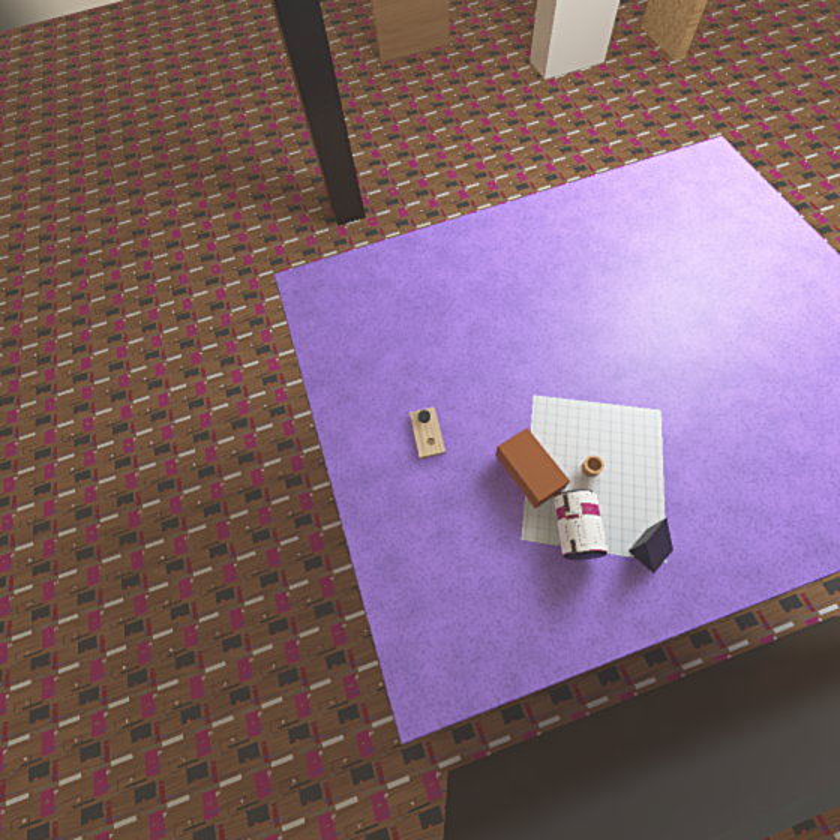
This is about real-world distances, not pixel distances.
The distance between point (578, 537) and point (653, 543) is 5 inches.
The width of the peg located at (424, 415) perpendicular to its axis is 1 inch.
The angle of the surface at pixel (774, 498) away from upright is 90°.
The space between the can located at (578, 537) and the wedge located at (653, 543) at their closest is 2 inches.
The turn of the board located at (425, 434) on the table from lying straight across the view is 78°.
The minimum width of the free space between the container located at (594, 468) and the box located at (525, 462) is 2 inches.
